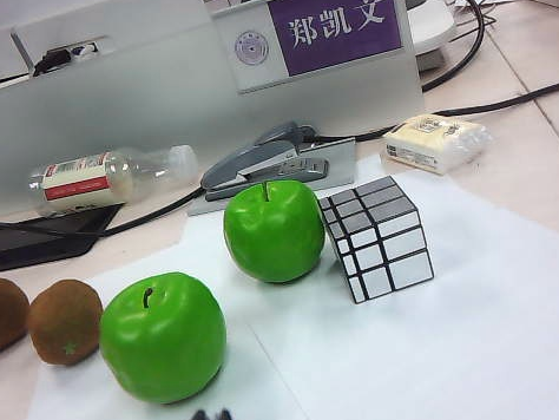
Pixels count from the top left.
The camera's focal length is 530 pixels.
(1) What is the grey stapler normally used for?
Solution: Fastening sheets of paper together
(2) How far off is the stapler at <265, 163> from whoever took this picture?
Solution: About 553 mm
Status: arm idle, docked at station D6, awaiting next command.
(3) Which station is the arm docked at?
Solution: D6
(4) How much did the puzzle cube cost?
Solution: Can't tell from the photo
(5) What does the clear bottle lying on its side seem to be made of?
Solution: Plastic
